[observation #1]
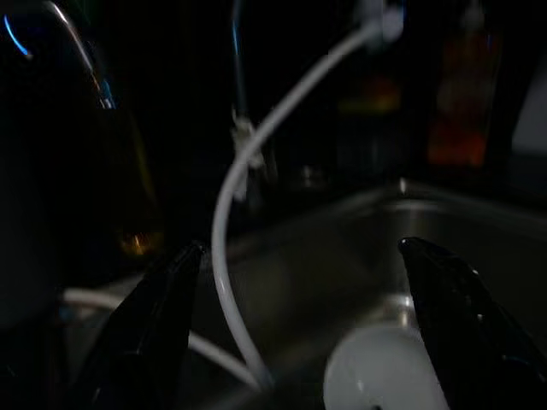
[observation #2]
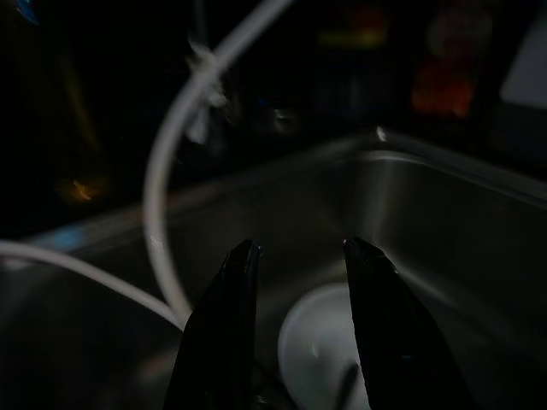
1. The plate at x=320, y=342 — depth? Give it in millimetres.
Approximately 434 millimeters
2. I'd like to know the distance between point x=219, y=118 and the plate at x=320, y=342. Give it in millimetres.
Approximately 298 millimeters
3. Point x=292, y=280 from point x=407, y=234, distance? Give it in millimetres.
Approximately 182 millimeters
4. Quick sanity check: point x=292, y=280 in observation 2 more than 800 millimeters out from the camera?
No
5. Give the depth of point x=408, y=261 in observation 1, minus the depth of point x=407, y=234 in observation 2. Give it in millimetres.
-412 millimeters
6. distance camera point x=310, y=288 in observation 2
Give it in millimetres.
Approximately 512 millimeters
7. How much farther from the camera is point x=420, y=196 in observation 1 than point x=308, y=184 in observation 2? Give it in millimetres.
98 millimeters
